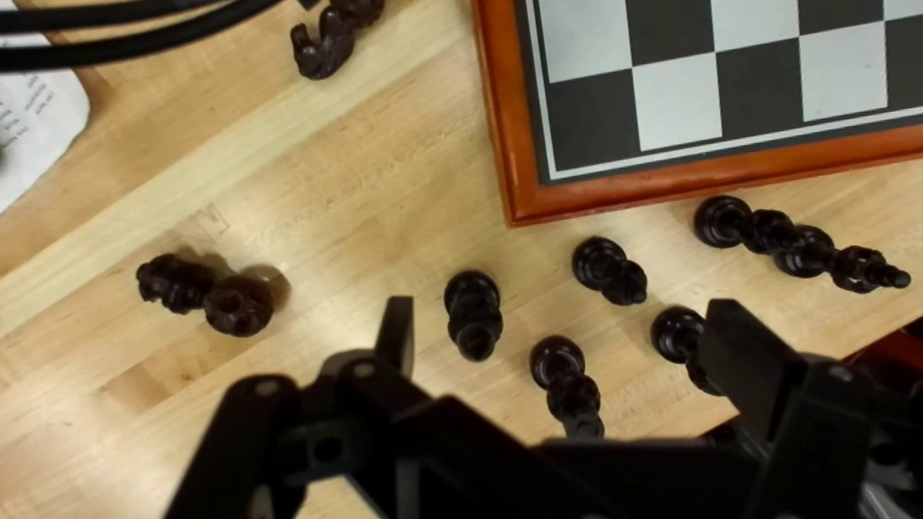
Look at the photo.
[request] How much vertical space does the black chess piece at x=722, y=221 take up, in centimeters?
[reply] I'd say 6.1 centimeters.
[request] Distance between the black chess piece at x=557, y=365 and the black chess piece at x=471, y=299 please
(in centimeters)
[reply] They're about 7.1 centimeters apart.
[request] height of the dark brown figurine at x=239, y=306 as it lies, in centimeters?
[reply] It stands 3.1 centimeters high.
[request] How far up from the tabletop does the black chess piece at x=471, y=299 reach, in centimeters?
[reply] It's 8.2 centimeters tall.
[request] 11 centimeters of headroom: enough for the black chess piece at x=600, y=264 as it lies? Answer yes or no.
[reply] yes
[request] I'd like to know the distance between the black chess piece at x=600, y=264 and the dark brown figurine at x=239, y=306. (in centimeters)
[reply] That's roughly 18.6 centimeters.
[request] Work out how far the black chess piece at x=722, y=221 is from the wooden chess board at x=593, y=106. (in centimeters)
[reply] 9.0 centimeters or so.
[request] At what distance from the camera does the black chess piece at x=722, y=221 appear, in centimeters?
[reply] Roughly 27.1 centimeters.
